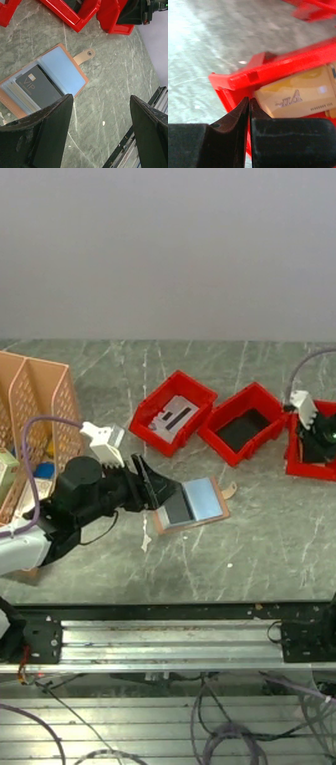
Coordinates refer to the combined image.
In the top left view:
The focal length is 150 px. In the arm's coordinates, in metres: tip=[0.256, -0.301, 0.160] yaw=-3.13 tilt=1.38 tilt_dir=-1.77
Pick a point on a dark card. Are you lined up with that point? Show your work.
Dark card: pixel (39, 86)
Going straight down, the gripper lands at: (40, 115)
Error right in the image ≈ -0.019 m
Error up in the image ≈ 0.040 m
Image right, in the arm's axes = (cos(yaw), sin(yaw)) = (cos(-3.13), sin(-3.13)) = (-1.000, -0.012)
Image up, in the arm's axes = (-sin(yaw), cos(yaw)) = (0.012, -1.000)
Move = error right · image right + error up · image up = -0.019 · (-1.000, -0.012) + 0.040 · (0.012, -1.000) = (0.019, -0.040) m
New position = tip + move = (0.256, -0.301) + (0.019, -0.040) = (0.275, -0.341) m
Length of the move = √(0.019² + (-0.040)²) = 0.044 m
Lined up (within 0.02 m)? 0.044 ≥ 0.02, so no
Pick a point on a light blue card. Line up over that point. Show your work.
Light blue card: pixel (64, 73)
Going straight down, the gripper lands at: (40, 115)
Error right in the image ≈ 0.026 m
Error up in the image ≈ 0.083 m
Image right, in the arm's axes = (cos(yaw), sin(yaw)) = (cos(-3.13), sin(-3.13)) = (-1.000, -0.012)
Image up, in the arm's axes = (-sin(yaw), cos(yaw)) = (0.012, -1.000)
Move = error right · image right + error up · image up = 0.026 · (-1.000, -0.012) + 0.083 · (0.012, -1.000) = (-0.025, -0.083) m
New position = tip + move = (0.256, -0.301) + (-0.025, -0.083) = (0.231, -0.384) m
Length of the move = √((-0.025)² + (-0.083)²) = 0.087 m
Already lined up (within 0.02 m)? 0.087 ≥ 0.02, so no
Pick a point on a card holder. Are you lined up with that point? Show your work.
Card holder: pixel (81, 57)
Going straight down, the gripper lands at: (40, 115)
Error right in the image ≈ 0.063 m
Error up in the image ≈ 0.136 m
Image right, in the arm's axes = (cos(yaw), sin(yaw)) = (cos(-3.13), sin(-3.13)) = (-1.000, -0.012)
Image up, in the arm's axes = (-sin(yaw), cos(yaw)) = (0.012, -1.000)
Move = error right · image right + error up · image up = 0.063 · (-1.000, -0.012) + 0.136 · (0.012, -1.000) = (-0.061, -0.137) m
New position = tip + move = (0.256, -0.301) + (-0.061, -0.137) = (0.195, -0.438) m
Length of the move = √((-0.061)² + (-0.137)²) = 0.150 m
Lined up (within 0.02 m)? 0.150 ≥ 0.02, so no
